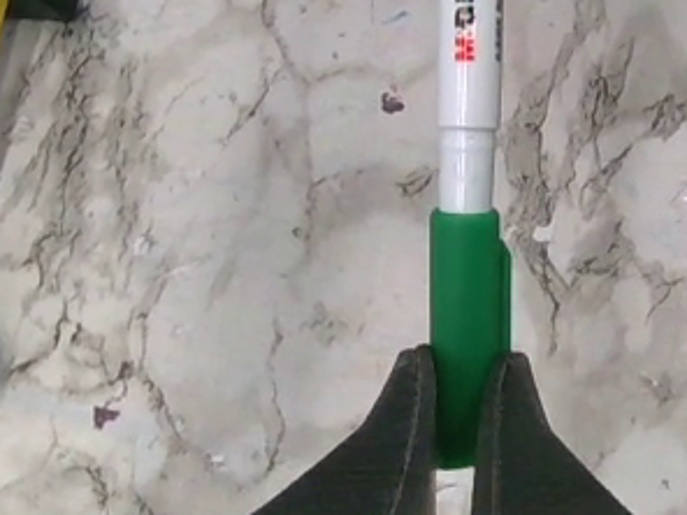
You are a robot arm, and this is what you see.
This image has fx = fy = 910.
Q: Looking at this photo, is the surface at (365, 321) or the surface at (391, 497) farther from where the picture was taken?
A: surface at (365, 321)
Q: Give me the depth of the surface at (179, 33). Use mm. Leave out the unit.
A: 369
Q: how far away is the surface at (460, 172) from the camera in this shot
Use mm. Leave out the unit.
A: 136
Q: What's the as-the-crow-flies distance from the surface at (189, 416) to the surface at (365, 321) (mm)? Leave out the unit.
A: 69
Q: What's the distance from my viewpoint to the surface at (467, 12) (mm)? Leave out the unit.
A: 132
Q: How far do you reckon the surface at (460, 172) is from the surface at (467, 12) (mm)? Leave out the unit.
A: 23
Q: What's the distance to the surface at (189, 416) from the camera position (mm)? Leave out the unit.
A: 332
Q: Depth estimate for the surface at (451, 513), please. Use mm. Leave out the unit.
A: 124
